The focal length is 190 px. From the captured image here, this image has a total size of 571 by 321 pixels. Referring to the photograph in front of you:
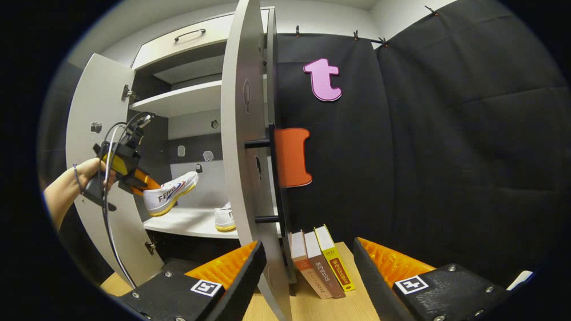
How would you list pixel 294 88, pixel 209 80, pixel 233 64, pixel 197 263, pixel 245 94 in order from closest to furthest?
pixel 233 64 < pixel 245 94 < pixel 197 263 < pixel 209 80 < pixel 294 88

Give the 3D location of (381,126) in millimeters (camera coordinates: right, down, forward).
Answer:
(492, -202, 834)

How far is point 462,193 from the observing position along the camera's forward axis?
46.4cm

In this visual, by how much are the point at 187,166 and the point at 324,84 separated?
77.4 centimetres

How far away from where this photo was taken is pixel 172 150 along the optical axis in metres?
0.710

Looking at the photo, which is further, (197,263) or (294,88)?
(294,88)

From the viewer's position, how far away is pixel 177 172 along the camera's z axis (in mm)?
716

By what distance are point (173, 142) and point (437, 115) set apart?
3.883ft

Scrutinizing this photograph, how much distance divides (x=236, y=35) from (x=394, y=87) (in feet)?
3.225

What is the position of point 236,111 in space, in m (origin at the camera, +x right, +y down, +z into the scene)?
(-0.047, -0.052, 0.164)

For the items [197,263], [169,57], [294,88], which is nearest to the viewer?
[169,57]

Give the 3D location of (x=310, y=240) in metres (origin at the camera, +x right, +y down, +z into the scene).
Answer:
(0.068, 0.269, 0.491)

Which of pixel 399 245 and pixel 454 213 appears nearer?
pixel 454 213

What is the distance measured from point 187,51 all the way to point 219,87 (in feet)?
0.680

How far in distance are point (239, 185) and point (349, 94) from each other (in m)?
0.861

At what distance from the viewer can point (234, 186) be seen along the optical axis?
16.4 cm

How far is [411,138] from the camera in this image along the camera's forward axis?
0.759m

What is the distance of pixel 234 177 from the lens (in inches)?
6.43

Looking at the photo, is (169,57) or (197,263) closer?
(169,57)

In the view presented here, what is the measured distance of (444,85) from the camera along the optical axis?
19.73 inches

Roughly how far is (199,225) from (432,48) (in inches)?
49.57

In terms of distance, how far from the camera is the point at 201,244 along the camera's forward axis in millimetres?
657

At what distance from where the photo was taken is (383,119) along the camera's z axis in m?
0.834
